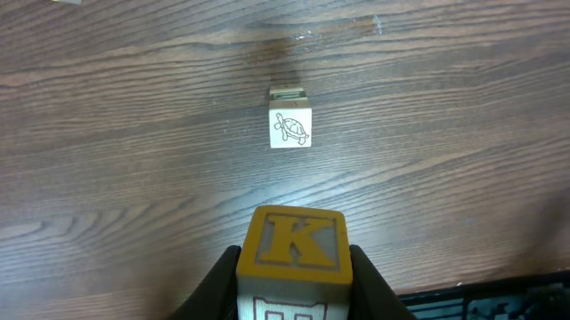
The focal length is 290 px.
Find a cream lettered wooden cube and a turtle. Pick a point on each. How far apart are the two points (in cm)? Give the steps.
Cream lettered wooden cube: at (294, 272), depth ≈ 7.5 cm
Turtle: at (289, 125), depth ≈ 20.7 cm
Offset across the image ≈ 5.4 cm
Depth offset = 20.7 − 7.5 = 13.2 cm
Straight-line distance = √(offset across the image² + depth offset²) = √(5.4² + 13.2²) = 14.3 cm
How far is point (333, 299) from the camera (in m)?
0.07
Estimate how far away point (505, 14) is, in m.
0.26
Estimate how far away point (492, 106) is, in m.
0.30
